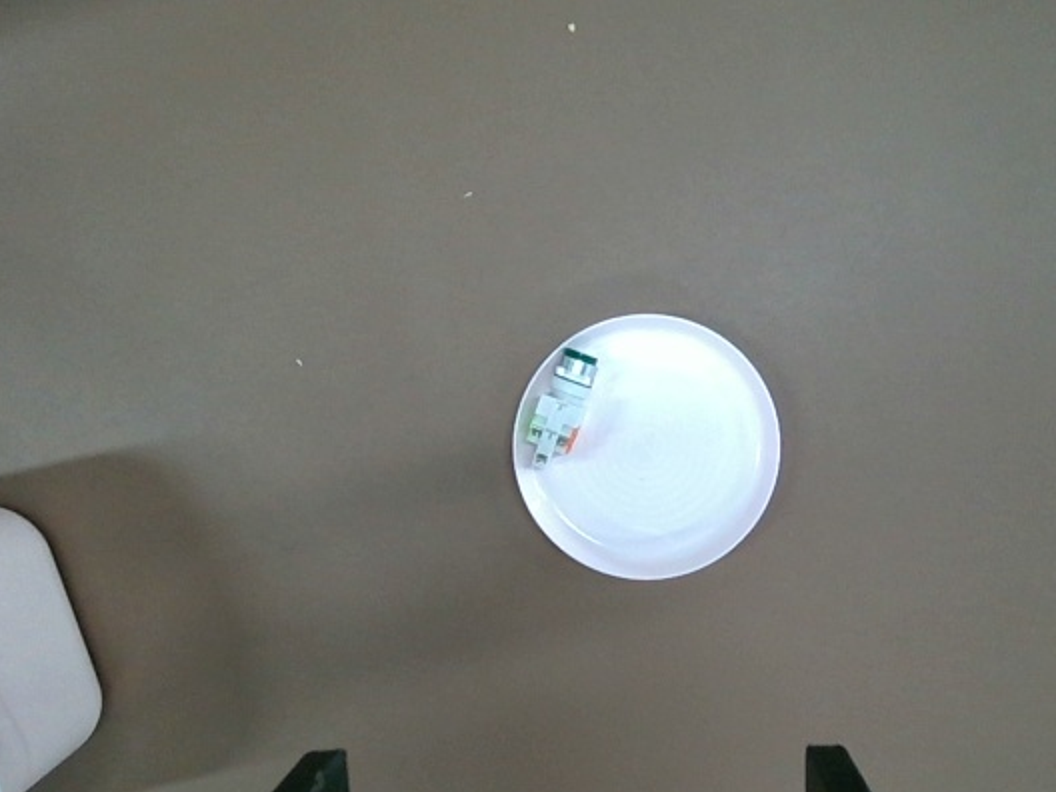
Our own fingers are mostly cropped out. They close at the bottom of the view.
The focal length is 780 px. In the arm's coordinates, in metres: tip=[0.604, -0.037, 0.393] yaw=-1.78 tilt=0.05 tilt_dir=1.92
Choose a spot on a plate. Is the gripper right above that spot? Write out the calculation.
Plate: at (667, 483)
Spot straight below the gripper: (631, 485)
Error right in the image: about 0.025 m
Error up in the image: about 0.001 m
Image right, in the arm's axes = (cos(yaw), sin(yaw)) = (cos(-1.78), sin(-1.78)) = (-0.208, -0.978)
Image up, in the arm's axes = (-sin(yaw), cos(yaw)) = (0.978, -0.208)
Move = error right * image right + error up * image up = 0.025 * (-0.208, -0.978) + 0.001 * (0.978, -0.208) = (-0.004, -0.025) m
Target = tip + move = (0.604, -0.037) + (-0.004, -0.025) = (0.600, -0.062) m
Length of the move = sqrt((-0.004)^2 + (-0.025)^2) = 0.025 m
Lined up (within 0.02 m)? 0.025 >= 0.02, so no
